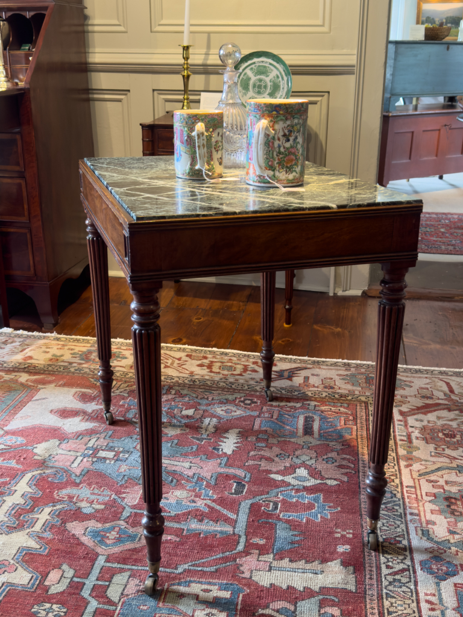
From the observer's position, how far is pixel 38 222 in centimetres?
249

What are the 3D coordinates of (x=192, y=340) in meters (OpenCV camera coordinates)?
(-0.17, 0.14, 2.50)

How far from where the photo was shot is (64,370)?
2203mm

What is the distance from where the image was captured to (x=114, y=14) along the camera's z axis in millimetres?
2871

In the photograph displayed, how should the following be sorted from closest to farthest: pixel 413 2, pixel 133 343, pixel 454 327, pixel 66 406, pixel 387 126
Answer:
pixel 133 343, pixel 66 406, pixel 454 327, pixel 387 126, pixel 413 2

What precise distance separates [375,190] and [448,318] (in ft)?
5.64

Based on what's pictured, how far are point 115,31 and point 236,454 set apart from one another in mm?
2248

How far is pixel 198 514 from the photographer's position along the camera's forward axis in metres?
1.46

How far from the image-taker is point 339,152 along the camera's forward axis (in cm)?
285

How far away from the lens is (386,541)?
1.38 m

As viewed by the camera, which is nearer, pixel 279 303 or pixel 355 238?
pixel 355 238

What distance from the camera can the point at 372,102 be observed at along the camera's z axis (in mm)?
2748

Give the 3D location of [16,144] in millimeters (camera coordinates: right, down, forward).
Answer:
(-897, -683, 2406)

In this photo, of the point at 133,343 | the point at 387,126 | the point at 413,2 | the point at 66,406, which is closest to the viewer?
the point at 133,343

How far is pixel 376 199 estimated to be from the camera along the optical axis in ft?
3.79

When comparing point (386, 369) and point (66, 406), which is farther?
point (66, 406)

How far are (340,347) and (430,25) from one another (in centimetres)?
557

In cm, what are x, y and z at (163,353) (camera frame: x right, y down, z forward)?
(-28, 18, 234)

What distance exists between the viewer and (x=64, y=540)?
1.36 m

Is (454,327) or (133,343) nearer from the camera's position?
(133,343)

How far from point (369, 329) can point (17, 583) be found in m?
1.83

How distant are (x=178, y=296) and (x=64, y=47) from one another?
4.26 ft

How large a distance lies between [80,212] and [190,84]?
0.85m
